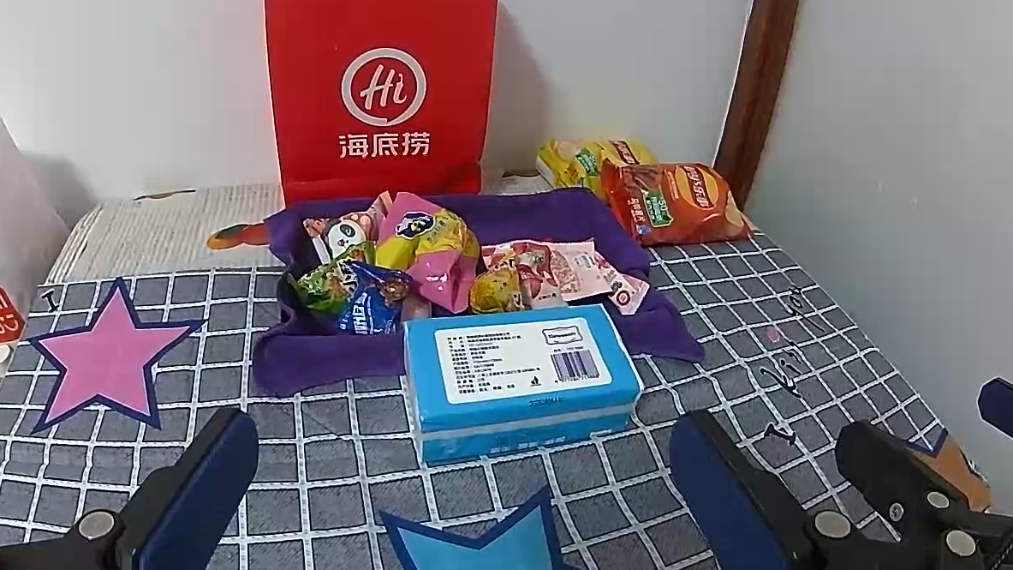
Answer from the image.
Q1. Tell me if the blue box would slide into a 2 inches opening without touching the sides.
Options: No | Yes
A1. No

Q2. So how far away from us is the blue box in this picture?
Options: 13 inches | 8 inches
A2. 13 inches

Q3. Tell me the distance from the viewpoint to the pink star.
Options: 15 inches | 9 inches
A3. 15 inches

